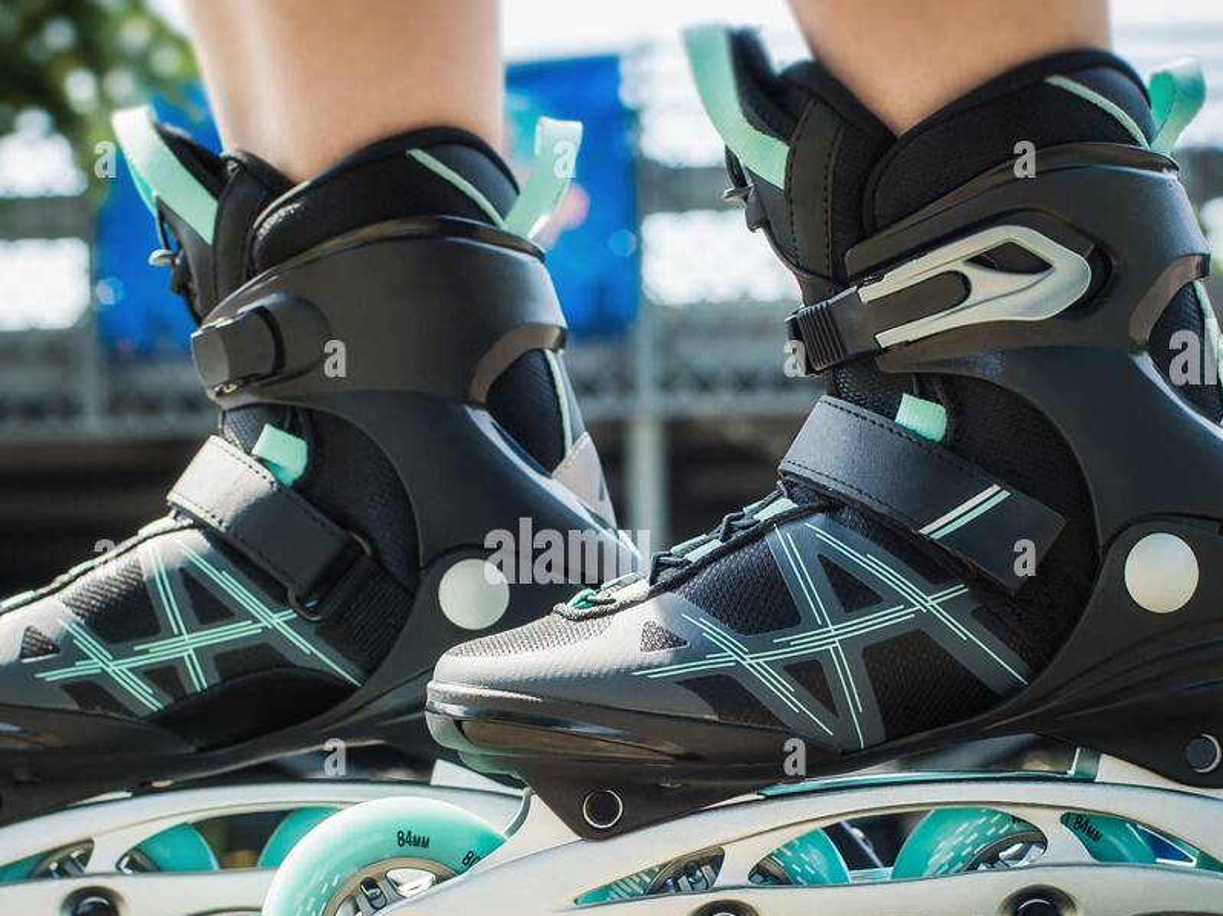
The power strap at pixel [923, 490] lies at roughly 80 cm from the camera.
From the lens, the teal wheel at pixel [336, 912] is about 79 cm away.
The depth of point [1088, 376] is 79 cm.
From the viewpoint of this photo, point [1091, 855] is 80 cm away.
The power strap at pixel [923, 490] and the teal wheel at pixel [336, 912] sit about 22 cm from each other.
